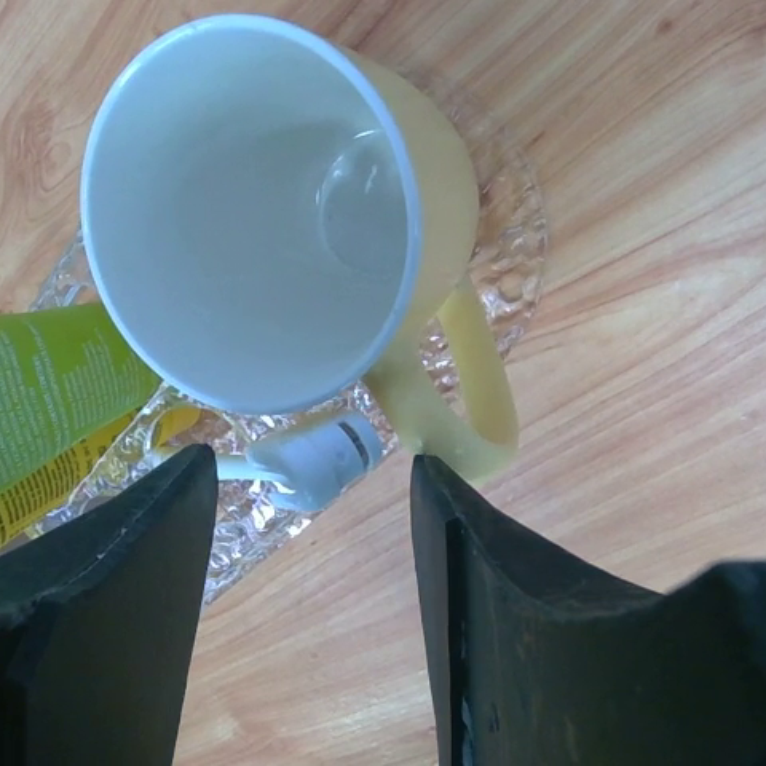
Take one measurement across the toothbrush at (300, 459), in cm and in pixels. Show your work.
True size ~ 1.8 cm
Opposite edges: (288, 429), (322, 510)
Size in the image = sqrt((322 - 288)**2 + (510 - 429)**2) = 88 px
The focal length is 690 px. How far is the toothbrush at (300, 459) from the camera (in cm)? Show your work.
Distance = focal length * true size / size in the image = 690 * 1.8 / 88 = 14.1 cm
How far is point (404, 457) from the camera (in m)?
0.26
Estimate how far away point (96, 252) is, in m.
0.16
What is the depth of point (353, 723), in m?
0.31
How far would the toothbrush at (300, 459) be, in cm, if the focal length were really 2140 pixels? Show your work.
Distance = focal length * true size / size in the image = 2140 * 1.8 / 88 = 43.8 cm
